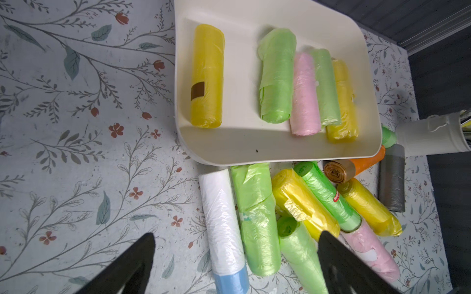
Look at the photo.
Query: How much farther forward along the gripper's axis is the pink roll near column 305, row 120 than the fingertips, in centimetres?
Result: 20.7
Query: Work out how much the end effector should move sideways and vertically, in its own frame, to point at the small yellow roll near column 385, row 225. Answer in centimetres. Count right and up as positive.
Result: [29.2, -18.3]
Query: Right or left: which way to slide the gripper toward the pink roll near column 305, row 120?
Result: right
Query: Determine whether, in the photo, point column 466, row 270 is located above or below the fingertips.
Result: below
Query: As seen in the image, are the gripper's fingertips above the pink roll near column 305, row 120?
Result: no
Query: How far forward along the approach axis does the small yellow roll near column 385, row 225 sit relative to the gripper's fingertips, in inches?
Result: 6.2
